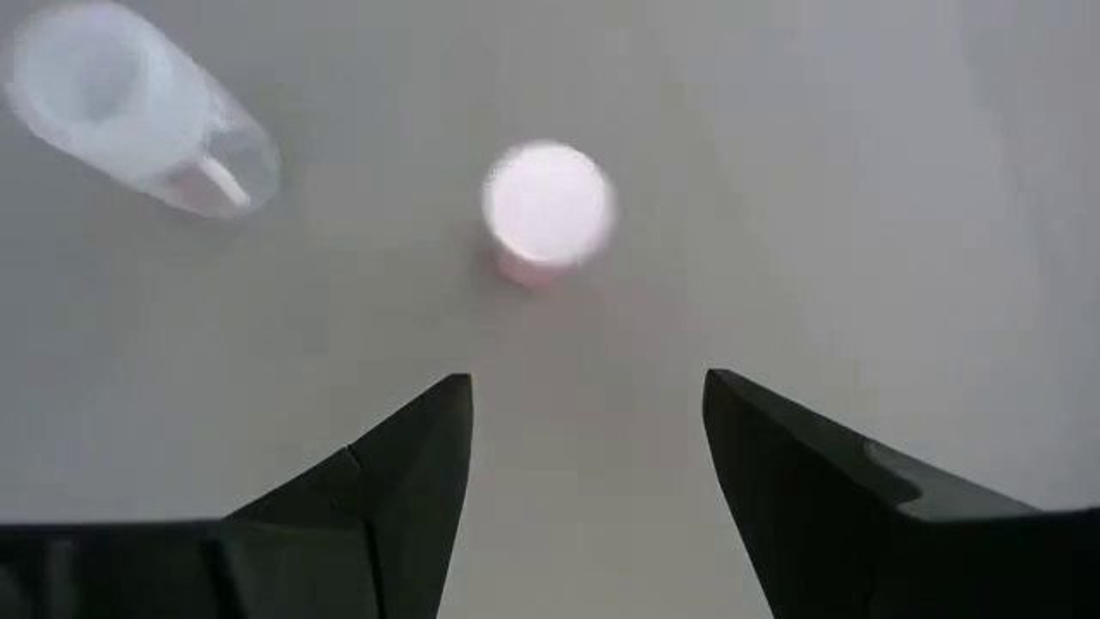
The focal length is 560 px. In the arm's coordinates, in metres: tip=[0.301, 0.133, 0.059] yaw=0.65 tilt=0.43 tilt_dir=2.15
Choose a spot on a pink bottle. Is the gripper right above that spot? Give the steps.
Pink bottle: at (549, 205)
Where the gripper would land: (571, 377)
Gap right in the image ≈ -0.010 m
Gap up in the image ≈ 0.040 m
Image right, in the arm's axes = (cos(yaw), sin(yaw)) = (cos(0.65), sin(0.65)) = (0.796, 0.605)
Image up, in the arm's axes = (-sin(yaw), cos(yaw)) = (-0.605, 0.796)
Move = gap right × image right + gap up × image up = -0.010 × (0.796, 0.605) + 0.040 × (-0.605, 0.796) = (-0.032, 0.026) m
Goal = tip + move = (0.301, 0.133) + (-0.032, 0.026) = (0.269, 0.159) m
Length of the move = √((-0.032)² + 0.026²) = 0.041 m
Lined up (within 0.02 m)? 0.041 ≥ 0.02, so no
